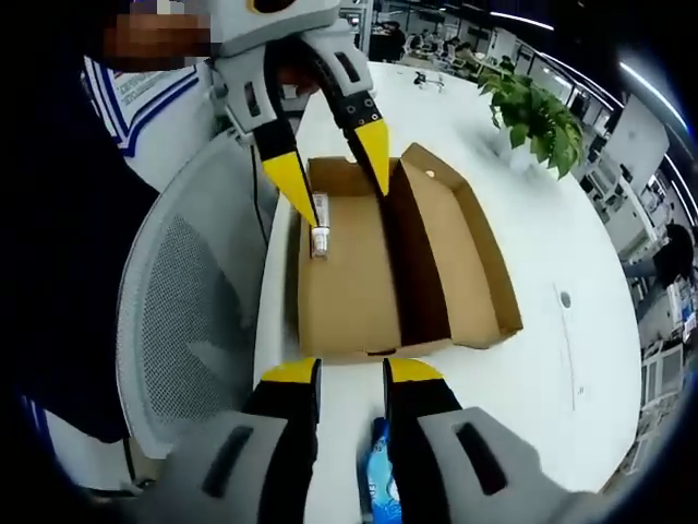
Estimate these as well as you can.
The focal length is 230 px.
* **more remote of the spot at [461, 211] and the spot at [515, 149]:** spot at [515, 149]
* **nearest pick (the spot at [223, 236], the spot at [170, 308]):** spot at [170, 308]
* **the spot at [390, 346] range from camera (cm):** 28.5
* **the spot at [170, 308] distance from the spot at [209, 307] (cm):** 6.3
* **the spot at [209, 307] z distance from camera (cm):** 26.3
* **3D distance between the spot at [390, 346] and the spot at [515, 149] (cm):** 64.8
* **real distance the spot at [399, 70] to the spot at [461, 211] (cm):** 126.7
* **viewer distance to the spot at [399, 70] (cm):** 105.3
